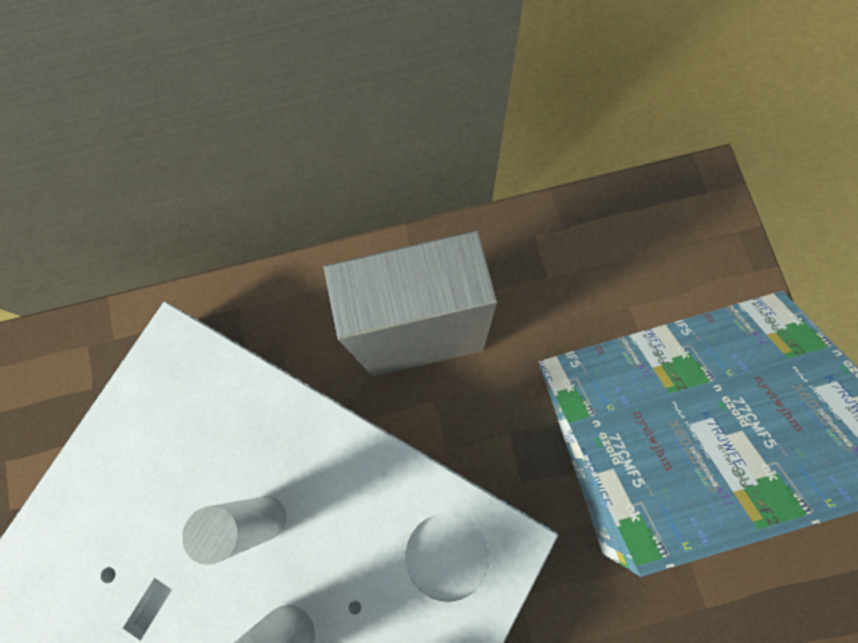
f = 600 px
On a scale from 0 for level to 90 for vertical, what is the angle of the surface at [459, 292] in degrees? 0°.
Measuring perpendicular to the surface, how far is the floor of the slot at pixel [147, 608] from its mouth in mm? 9 mm.
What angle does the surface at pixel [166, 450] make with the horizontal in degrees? 0°.
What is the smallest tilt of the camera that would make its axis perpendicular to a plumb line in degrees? 77°.
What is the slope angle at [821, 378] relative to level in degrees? 32°.
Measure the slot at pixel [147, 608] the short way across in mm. 10 mm.
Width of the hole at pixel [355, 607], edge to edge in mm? 5 mm.
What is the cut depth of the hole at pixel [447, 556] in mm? 4 mm.
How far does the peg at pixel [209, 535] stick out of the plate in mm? 60 mm.
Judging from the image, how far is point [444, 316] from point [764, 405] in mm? 157 mm.
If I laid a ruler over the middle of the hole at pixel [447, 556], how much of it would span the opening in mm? 35 mm.
